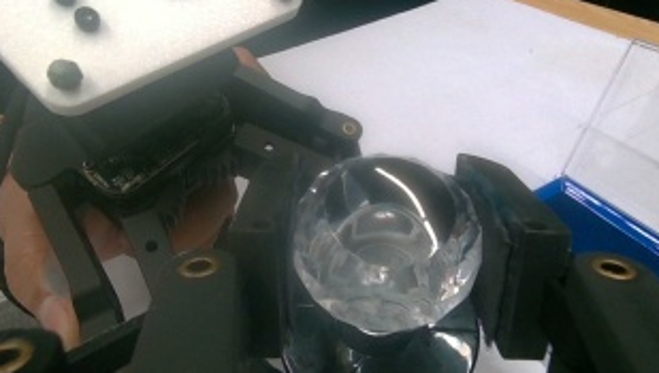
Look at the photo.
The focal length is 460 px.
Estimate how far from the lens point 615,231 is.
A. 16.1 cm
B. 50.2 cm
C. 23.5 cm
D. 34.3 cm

C

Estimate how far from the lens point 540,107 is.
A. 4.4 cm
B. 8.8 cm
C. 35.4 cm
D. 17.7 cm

C

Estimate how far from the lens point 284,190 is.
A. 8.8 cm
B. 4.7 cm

A

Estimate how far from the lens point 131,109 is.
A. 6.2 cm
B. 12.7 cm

B

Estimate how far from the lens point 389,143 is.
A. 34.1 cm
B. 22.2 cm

A

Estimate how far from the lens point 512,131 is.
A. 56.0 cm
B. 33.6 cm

B

